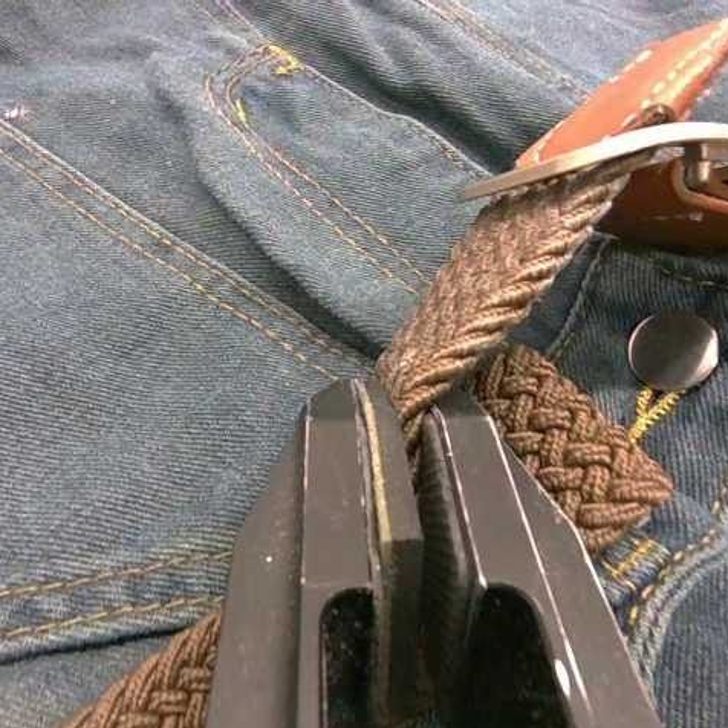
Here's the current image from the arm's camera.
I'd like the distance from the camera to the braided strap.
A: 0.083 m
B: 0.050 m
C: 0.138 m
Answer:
A
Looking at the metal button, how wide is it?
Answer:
0.016 m
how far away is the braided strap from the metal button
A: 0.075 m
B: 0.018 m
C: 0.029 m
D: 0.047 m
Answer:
D
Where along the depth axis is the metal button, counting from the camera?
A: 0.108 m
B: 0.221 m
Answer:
A
